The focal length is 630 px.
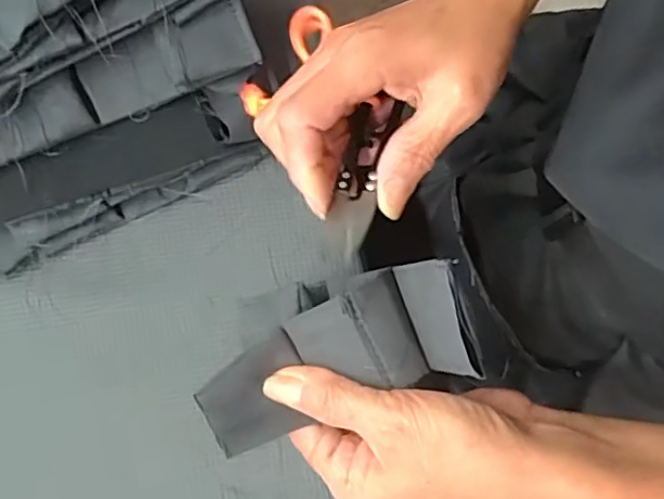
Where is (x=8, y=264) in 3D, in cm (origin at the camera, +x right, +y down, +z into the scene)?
(-18.9, 0.9, 36.5)

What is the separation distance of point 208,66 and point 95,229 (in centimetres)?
11.8

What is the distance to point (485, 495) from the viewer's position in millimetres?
237

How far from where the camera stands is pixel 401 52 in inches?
9.35

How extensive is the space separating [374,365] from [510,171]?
19.6 cm

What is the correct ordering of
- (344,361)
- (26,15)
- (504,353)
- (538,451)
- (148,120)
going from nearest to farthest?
(538,451) < (344,361) < (26,15) < (148,120) < (504,353)

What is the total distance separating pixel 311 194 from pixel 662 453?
0.171m

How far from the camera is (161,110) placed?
0.353 metres

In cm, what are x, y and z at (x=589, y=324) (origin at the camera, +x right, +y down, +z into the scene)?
(15.1, 4.4, 37.5)

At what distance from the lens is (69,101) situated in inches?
12.93

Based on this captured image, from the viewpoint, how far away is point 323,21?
348mm

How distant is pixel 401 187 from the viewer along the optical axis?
250mm

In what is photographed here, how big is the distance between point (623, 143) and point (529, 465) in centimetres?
11.8

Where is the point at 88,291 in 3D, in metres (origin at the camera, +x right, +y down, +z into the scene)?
(-0.145, 0.025, 0.374)

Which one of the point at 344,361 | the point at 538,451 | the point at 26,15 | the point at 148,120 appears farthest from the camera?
the point at 148,120

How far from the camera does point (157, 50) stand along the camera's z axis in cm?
33.6

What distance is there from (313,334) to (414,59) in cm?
11.6

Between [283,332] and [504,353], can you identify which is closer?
[283,332]

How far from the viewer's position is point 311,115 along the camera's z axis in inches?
9.18

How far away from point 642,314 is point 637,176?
0.162 meters

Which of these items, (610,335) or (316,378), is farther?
(610,335)

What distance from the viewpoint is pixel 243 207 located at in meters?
0.384

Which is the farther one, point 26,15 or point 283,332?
point 26,15
